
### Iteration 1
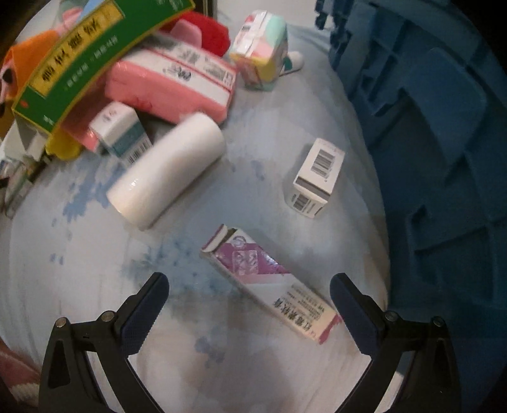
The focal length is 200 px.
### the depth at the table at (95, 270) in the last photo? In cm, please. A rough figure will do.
13 cm


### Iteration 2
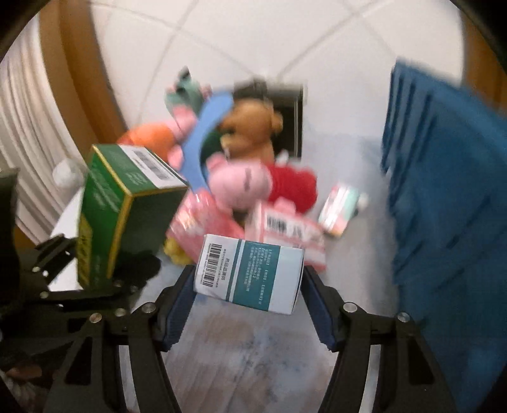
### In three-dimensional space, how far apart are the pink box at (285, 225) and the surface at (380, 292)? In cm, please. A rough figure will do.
21 cm

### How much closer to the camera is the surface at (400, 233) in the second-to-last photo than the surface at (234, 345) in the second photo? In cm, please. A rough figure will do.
11 cm


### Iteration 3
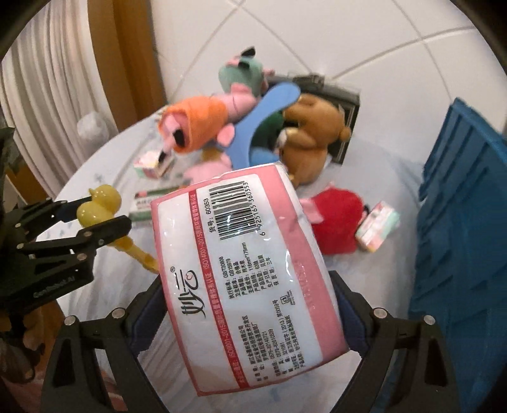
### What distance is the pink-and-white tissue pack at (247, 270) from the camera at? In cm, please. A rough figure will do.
9 cm


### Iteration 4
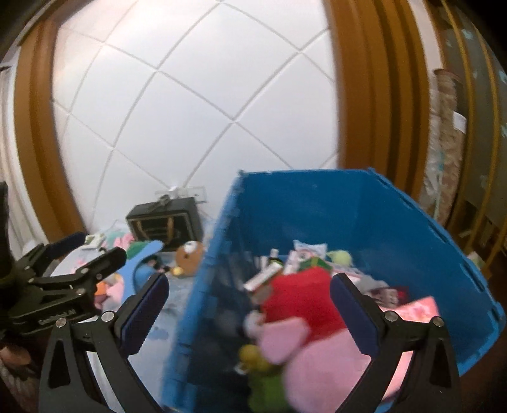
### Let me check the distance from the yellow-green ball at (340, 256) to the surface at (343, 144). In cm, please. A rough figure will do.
44 cm

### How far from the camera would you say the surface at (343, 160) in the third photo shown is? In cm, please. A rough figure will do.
50 cm

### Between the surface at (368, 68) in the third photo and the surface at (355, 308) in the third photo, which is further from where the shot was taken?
the surface at (368, 68) in the third photo

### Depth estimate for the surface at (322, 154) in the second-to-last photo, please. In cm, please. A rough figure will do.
35 cm

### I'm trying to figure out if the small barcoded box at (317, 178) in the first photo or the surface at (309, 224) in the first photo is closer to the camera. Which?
the small barcoded box at (317, 178) in the first photo

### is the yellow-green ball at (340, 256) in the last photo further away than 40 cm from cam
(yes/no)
yes

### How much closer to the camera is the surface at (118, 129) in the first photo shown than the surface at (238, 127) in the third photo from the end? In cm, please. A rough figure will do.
20 cm

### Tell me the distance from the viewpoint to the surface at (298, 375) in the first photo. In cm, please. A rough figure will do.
12 cm

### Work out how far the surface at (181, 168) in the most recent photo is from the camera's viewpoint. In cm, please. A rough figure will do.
81 cm

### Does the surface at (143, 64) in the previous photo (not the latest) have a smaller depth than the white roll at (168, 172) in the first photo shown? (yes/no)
no

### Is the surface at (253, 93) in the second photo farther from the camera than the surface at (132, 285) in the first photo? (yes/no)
yes

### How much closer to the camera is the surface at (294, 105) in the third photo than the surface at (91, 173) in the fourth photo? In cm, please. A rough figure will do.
48 cm

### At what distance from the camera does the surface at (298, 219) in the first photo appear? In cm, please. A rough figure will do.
17 cm

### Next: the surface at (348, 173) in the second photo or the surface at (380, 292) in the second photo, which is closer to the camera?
the surface at (380, 292) in the second photo

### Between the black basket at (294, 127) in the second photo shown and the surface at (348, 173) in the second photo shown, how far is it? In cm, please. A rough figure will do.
18 cm

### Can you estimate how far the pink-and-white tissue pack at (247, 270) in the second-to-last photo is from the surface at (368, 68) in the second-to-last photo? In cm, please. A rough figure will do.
66 cm

